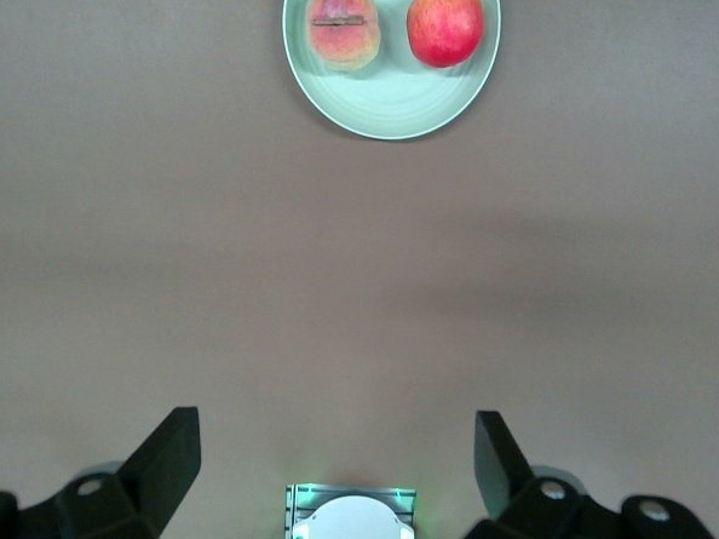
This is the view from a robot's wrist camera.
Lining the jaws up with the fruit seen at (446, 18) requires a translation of three inches to the right and ten inches up.
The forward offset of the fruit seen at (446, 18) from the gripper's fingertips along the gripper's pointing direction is twelve inches.
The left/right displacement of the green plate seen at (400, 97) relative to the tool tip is two inches to the right.
